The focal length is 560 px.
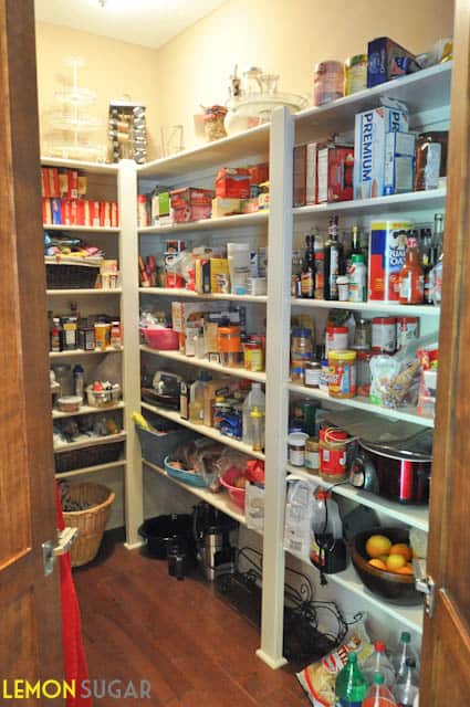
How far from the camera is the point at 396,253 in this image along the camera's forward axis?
1689 mm

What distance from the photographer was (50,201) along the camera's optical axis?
2.88 meters

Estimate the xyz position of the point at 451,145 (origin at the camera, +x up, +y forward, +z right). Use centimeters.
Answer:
(34, 92, 36)

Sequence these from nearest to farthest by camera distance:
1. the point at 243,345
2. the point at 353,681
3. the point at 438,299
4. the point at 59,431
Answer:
the point at 438,299 → the point at 353,681 → the point at 243,345 → the point at 59,431

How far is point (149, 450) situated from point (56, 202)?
142cm

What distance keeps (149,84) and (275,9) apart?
3.70 ft

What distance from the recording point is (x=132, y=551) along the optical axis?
322 cm

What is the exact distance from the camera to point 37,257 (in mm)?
1111

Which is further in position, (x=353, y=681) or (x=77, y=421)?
(x=77, y=421)

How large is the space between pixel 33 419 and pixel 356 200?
1210 millimetres

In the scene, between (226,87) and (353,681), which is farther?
(226,87)

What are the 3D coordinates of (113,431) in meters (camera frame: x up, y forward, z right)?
(-0.45, 3.22, -0.70)

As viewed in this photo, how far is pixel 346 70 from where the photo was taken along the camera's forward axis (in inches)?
73.2

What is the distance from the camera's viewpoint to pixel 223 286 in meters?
2.51

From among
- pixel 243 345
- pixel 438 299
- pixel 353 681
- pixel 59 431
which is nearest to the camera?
pixel 438 299

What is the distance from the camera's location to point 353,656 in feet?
6.27

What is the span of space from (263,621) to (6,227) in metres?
1.95

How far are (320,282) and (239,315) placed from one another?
768 millimetres

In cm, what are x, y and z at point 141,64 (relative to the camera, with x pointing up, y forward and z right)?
(170, 329, -55)

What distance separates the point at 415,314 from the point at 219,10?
2001mm

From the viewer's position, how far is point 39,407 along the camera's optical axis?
114 cm

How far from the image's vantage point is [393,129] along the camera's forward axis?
1.71 meters

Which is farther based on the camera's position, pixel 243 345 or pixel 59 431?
pixel 59 431
